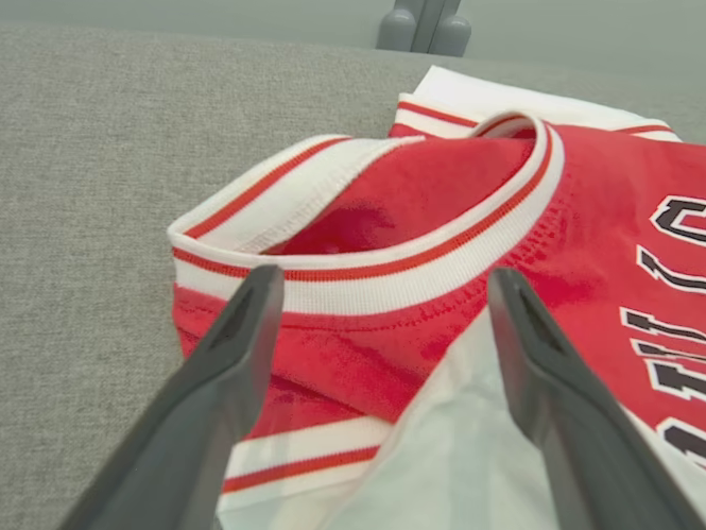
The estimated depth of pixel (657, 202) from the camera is 21.4 cm.
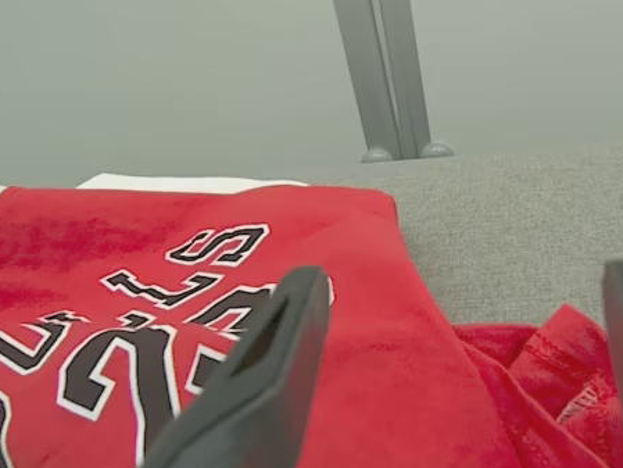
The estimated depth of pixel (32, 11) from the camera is 78.8 cm.
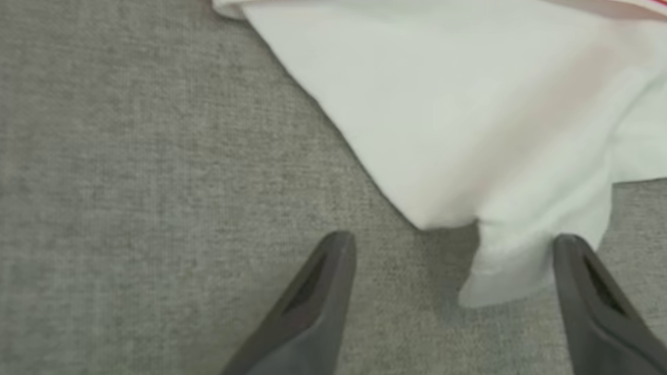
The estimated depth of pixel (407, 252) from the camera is 11.3 cm.
